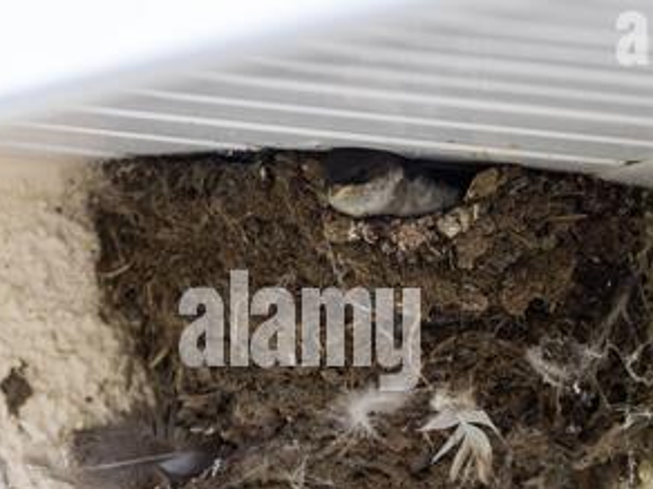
The actual distance between the white feather near x=367, y=409 and the gray feather near x=133, y=461 is close to 8.0 cm.
The true width of the white feather near x=367, y=409 is 1.5 cm.
